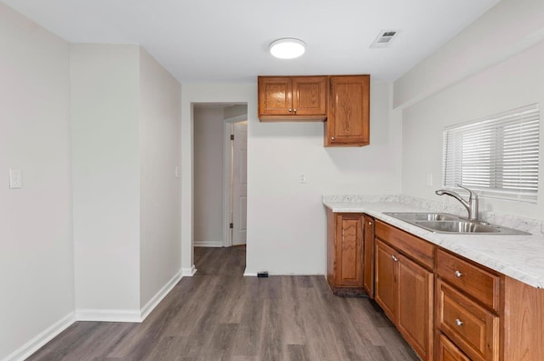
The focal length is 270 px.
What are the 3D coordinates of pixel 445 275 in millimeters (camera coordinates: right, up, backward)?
(940, -514, -1481)

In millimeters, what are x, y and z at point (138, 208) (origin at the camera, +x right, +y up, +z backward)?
(-1143, -241, -2363)

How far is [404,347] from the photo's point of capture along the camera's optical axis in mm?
1972

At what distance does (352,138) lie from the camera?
3040mm

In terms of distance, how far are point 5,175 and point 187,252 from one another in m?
2.00

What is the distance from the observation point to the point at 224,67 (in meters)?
2.83

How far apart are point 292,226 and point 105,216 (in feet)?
6.55

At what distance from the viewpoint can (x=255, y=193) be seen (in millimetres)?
3396

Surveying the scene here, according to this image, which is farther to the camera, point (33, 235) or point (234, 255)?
point (234, 255)

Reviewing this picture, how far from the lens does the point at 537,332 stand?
1.07m

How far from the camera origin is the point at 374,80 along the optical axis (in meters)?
3.22

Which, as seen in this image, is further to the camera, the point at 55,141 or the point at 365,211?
the point at 365,211

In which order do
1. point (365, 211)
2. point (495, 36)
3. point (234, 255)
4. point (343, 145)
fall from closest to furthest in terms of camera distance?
point (495, 36), point (365, 211), point (343, 145), point (234, 255)

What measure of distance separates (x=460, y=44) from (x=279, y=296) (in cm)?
272

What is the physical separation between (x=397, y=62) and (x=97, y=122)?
2.80 m

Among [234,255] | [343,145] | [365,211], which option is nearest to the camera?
[365,211]

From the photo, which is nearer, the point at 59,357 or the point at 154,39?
the point at 59,357

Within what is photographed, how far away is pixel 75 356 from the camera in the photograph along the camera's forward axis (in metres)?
1.92

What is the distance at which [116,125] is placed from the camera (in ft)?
7.69

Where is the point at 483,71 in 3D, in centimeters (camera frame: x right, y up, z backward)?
(157, 81, -201)

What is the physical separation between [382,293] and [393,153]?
1.73 metres

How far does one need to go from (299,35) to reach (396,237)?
174 centimetres

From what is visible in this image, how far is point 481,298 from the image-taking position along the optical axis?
1204 mm
